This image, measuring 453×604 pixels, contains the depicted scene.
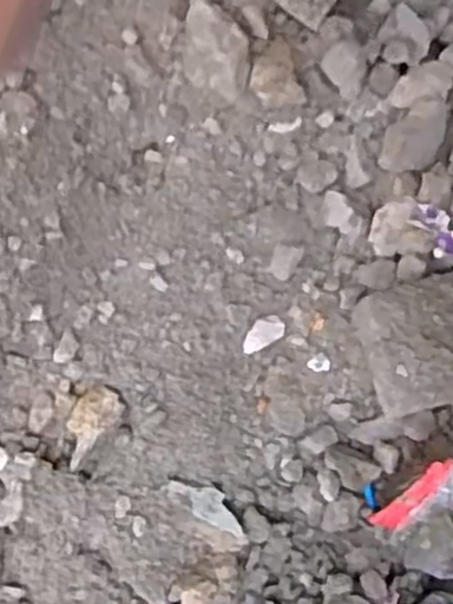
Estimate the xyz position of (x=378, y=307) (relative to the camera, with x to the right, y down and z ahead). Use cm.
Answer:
(11.9, 0.4, 66.9)

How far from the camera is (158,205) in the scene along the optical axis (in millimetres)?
755

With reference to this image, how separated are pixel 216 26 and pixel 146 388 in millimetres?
309

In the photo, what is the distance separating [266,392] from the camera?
702mm

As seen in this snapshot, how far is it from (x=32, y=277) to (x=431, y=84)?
0.378 meters

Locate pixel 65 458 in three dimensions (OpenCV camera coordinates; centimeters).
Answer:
(-13.1, 12.7, 68.5)

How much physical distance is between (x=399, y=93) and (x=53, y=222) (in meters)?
0.320

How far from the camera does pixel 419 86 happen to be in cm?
75.7

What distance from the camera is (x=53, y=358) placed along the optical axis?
69.0 centimetres

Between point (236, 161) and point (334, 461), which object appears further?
point (236, 161)

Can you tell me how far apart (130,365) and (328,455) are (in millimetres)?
179

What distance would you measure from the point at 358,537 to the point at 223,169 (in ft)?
1.113

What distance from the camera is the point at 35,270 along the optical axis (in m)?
0.686

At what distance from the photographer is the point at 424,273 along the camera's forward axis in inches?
27.61

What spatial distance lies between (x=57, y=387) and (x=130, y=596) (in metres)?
0.177

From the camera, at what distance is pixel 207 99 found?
769 millimetres

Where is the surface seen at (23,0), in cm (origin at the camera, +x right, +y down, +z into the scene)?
(-8.7, -12.7, 37.9)

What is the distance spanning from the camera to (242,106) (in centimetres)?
77.1

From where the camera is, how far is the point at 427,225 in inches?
27.60
